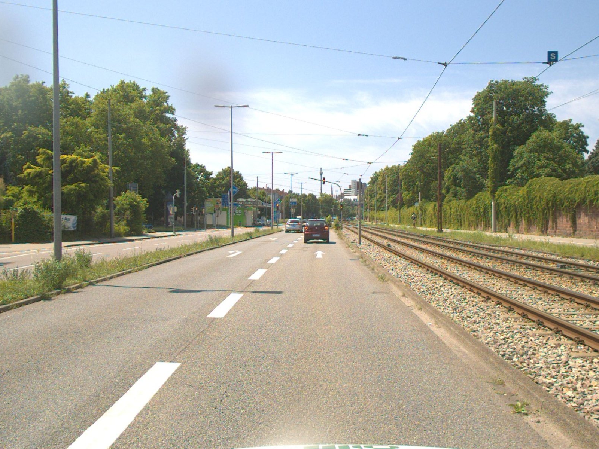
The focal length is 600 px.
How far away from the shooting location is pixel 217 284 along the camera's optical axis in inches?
545

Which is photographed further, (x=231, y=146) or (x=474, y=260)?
(x=231, y=146)

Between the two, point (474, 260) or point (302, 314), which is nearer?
point (302, 314)

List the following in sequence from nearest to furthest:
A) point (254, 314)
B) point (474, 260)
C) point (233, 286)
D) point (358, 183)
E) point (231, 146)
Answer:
point (254, 314) → point (233, 286) → point (474, 260) → point (358, 183) → point (231, 146)

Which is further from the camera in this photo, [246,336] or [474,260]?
[474,260]

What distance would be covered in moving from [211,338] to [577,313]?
545 centimetres

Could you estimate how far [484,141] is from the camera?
57981mm

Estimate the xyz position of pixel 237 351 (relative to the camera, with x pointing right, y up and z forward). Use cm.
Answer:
(-70, -137, 687)

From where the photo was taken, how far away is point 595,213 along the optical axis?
3262 cm

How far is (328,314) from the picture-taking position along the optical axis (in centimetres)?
942

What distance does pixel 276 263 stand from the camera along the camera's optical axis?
65.7 ft

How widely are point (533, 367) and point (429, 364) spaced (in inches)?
40.2

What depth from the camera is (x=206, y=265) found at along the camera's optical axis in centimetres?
1878

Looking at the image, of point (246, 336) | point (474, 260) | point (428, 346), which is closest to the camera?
point (428, 346)

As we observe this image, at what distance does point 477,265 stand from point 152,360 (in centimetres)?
1341

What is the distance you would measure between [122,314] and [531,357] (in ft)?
19.7

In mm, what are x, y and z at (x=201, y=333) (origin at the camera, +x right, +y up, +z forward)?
(-1267, -1352, 7891)

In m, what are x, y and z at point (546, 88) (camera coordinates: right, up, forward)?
(24.79, 13.04, 59.97)

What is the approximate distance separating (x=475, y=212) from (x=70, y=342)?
52854 millimetres

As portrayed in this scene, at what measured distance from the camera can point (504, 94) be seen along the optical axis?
187ft

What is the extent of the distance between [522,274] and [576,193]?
70.1 ft

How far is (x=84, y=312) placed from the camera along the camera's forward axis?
31.5 feet

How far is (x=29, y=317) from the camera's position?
944cm
